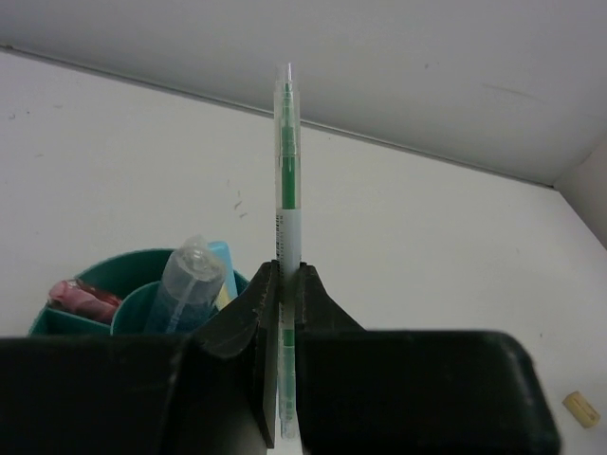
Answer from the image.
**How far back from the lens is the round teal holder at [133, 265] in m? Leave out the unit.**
0.262

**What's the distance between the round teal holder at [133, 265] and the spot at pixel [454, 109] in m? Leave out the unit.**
0.671

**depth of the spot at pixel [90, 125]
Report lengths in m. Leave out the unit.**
0.448

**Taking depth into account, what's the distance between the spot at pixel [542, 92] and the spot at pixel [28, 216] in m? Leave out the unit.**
0.853

